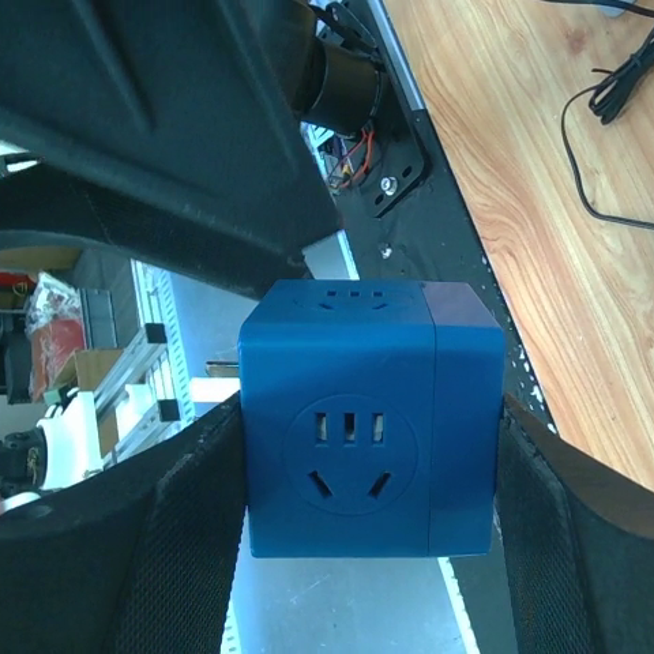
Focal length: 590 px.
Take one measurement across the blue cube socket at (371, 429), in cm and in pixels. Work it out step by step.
True size ≈ 6.7 cm
Endpoints: (371, 281), (371, 556)
Size in pixels = 556 − 281 = 275 px
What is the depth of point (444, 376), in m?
0.12
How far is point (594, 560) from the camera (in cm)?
6.6
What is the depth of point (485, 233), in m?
0.40
